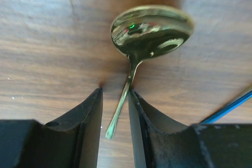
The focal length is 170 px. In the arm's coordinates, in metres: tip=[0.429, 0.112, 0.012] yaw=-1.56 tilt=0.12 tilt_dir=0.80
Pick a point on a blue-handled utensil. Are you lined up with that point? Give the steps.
Blue-handled utensil: at (230, 106)
Where the gripper would land: (115, 89)
Offset right in the picture: about 0.101 m
Offset up in the picture: about -0.008 m
Picture right, in the arm's axes = (cos(yaw), sin(yaw)) = (cos(-1.56), sin(-1.56)) = (0.011, -1.000)
Picture up, in the arm's axes = (-sin(yaw), cos(yaw)) = (1.000, 0.011)
Move = offset right * picture right + offset up * picture up = 0.101 * (0.011, -1.000) + (-0.008) * (1.000, 0.011) = (-0.007, -0.101) m
New position = tip + move = (0.429, 0.112) + (-0.007, -0.101) = (0.422, 0.011) m
Distance to move = sqrt((-0.007)^2 + (-0.101)^2) = 0.101 m
Lined up (within 0.02 m)? 0.101 >= 0.02, so no
